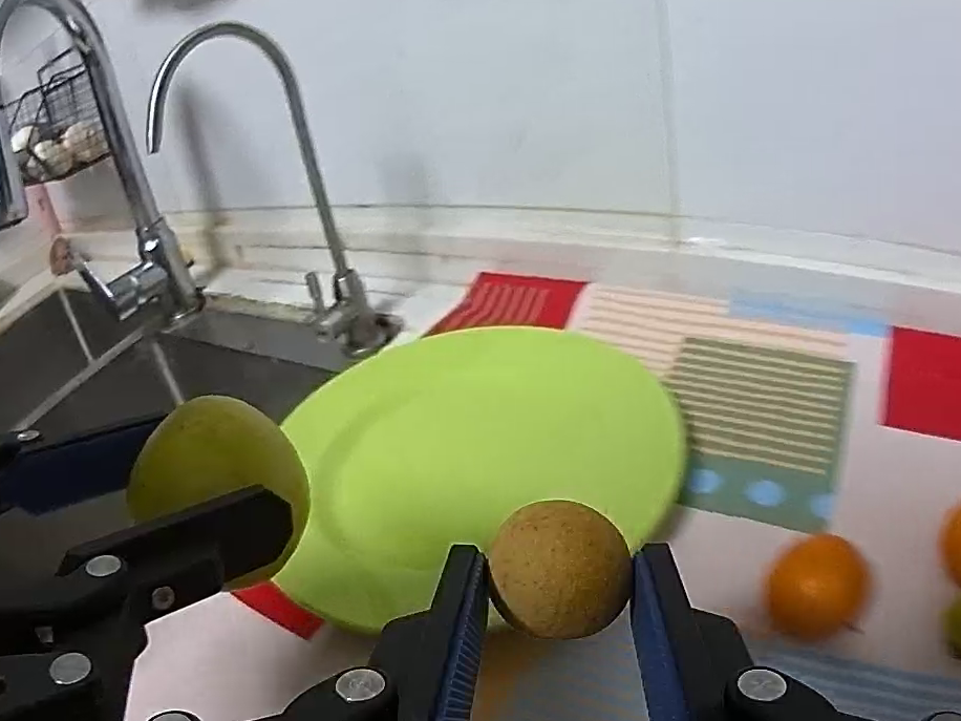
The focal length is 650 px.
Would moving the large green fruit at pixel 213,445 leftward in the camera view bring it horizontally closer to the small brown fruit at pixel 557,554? no
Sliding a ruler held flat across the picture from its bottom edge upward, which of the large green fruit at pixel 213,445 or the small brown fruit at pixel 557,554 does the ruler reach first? the small brown fruit
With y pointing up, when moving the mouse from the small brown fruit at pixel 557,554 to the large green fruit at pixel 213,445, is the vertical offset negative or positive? positive
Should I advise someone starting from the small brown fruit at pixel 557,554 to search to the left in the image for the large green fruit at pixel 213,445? yes
